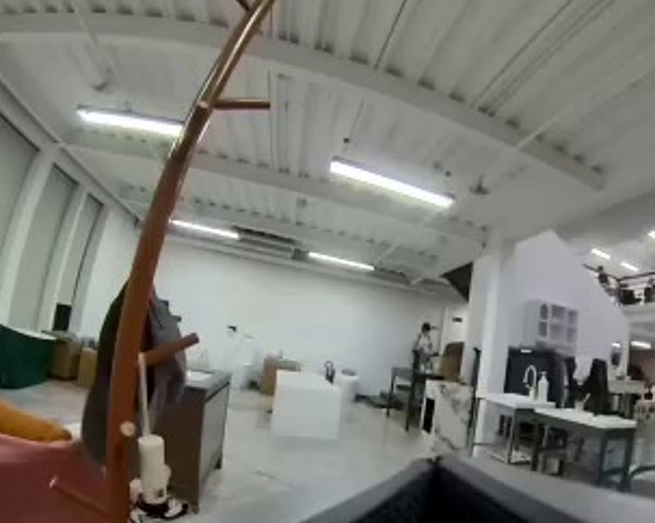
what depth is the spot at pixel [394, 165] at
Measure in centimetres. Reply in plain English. The spot at pixel [394, 165] is at a depth of 311.3 centimetres.
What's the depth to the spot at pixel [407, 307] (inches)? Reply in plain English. The camera sees the spot at pixel [407, 307] at a depth of 204.0 inches.
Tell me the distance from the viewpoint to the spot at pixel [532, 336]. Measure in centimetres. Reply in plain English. In camera coordinates, the spot at pixel [532, 336] has a depth of 397.7 centimetres.
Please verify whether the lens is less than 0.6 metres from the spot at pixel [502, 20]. no
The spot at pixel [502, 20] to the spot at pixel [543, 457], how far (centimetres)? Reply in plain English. The direct distance between the spot at pixel [502, 20] and the spot at pixel [543, 457] works out to 316.3 centimetres.
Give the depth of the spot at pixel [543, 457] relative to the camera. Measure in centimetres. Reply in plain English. Relative to the camera, the spot at pixel [543, 457] sits at a depth of 200.2 centimetres.
